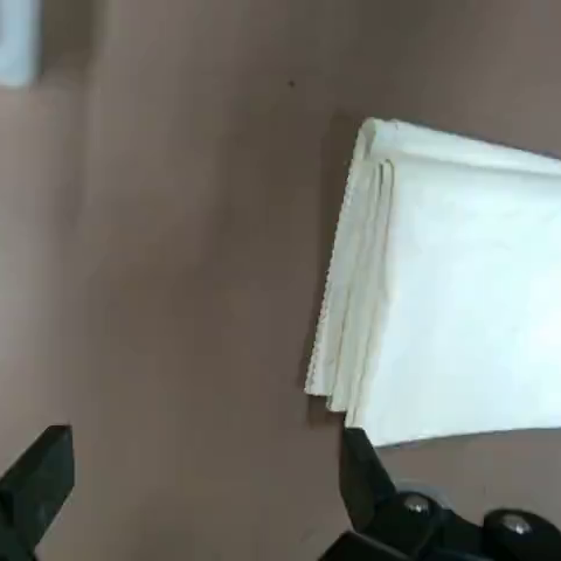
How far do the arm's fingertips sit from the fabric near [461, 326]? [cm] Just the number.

31.1

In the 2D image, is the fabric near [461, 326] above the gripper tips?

yes

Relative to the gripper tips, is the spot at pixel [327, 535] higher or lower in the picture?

lower

